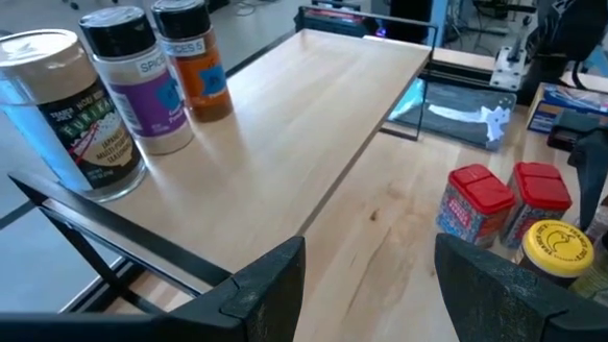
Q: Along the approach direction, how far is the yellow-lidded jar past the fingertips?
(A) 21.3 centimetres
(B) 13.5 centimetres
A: B
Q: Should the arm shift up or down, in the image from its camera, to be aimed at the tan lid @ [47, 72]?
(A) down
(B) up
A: B
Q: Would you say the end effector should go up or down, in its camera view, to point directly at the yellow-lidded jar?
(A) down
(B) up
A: A
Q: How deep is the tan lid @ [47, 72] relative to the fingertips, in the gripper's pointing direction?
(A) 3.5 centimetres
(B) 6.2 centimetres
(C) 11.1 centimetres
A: C
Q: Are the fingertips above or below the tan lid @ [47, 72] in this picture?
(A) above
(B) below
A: B
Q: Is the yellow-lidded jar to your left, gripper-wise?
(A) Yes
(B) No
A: B
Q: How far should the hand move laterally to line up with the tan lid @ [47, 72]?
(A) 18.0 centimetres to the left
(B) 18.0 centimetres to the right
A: A
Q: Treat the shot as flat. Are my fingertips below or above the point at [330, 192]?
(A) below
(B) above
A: A
